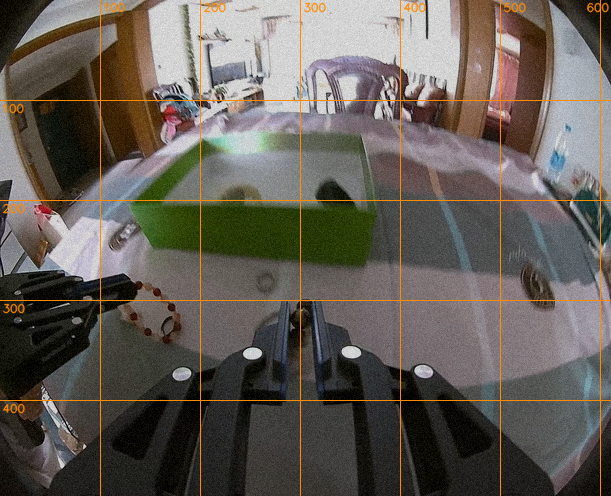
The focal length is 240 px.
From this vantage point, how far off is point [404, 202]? Approximately 0.324 metres.
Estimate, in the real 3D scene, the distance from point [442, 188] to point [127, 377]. Approximately 0.509 metres.
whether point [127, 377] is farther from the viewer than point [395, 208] No.
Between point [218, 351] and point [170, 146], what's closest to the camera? Point [218, 351].
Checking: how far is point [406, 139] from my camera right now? Approximately 0.516 metres.
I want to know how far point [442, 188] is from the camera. Approximately 0.346 metres.
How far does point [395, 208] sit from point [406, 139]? Approximately 0.328 metres.
